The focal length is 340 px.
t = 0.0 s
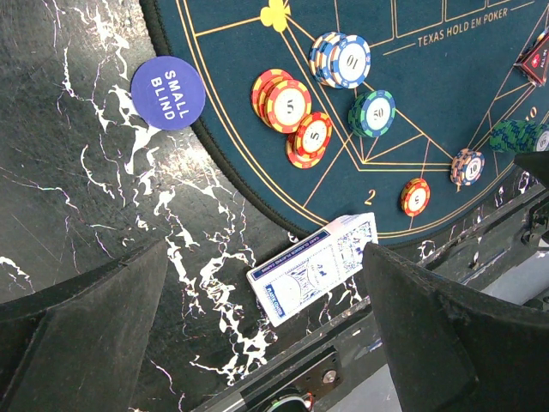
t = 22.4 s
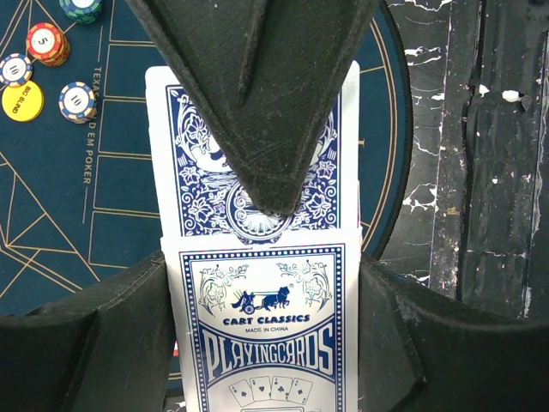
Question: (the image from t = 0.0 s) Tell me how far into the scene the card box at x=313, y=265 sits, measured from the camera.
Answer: About 12.7 inches

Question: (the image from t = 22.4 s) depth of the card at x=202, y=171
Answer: About 4.6 inches

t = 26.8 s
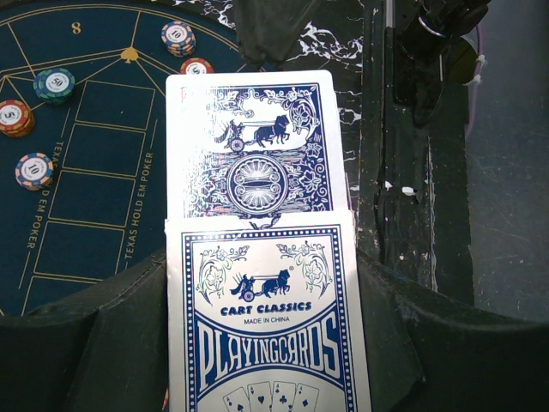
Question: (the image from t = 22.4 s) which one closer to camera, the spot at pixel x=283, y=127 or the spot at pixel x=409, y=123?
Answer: The spot at pixel x=283, y=127

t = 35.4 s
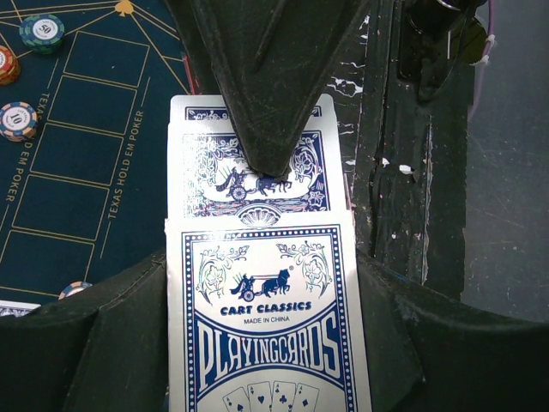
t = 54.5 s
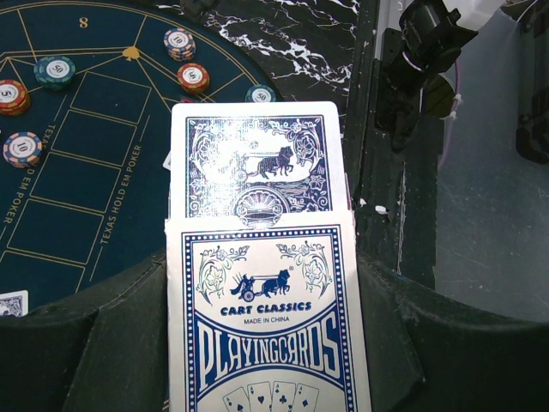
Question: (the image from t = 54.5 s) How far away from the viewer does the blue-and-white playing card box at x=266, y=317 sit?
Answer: About 4.3 inches

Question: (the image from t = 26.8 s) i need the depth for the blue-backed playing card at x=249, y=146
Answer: About 4.8 inches

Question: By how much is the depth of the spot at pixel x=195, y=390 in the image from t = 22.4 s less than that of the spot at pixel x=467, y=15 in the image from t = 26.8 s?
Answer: 11.2 inches

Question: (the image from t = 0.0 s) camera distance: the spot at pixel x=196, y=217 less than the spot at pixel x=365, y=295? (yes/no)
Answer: Yes

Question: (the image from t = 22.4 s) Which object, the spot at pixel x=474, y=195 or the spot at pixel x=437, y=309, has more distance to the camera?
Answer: The spot at pixel x=474, y=195

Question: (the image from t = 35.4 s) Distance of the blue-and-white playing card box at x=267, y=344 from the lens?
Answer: About 4.2 inches

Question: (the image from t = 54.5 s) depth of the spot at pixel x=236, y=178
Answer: About 4.7 inches

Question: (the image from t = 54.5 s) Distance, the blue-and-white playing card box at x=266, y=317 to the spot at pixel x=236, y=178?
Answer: About 1.9 inches

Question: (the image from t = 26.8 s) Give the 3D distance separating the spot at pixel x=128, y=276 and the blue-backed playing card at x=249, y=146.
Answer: About 2.3 inches

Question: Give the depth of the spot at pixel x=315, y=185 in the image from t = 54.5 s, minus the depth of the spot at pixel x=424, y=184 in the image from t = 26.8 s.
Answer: -13.2 inches

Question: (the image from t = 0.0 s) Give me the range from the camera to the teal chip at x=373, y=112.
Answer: About 11.4 inches

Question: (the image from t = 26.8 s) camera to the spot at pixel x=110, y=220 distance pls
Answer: About 15.5 inches

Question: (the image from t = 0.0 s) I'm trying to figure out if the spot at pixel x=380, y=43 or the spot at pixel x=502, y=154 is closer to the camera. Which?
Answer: The spot at pixel x=380, y=43

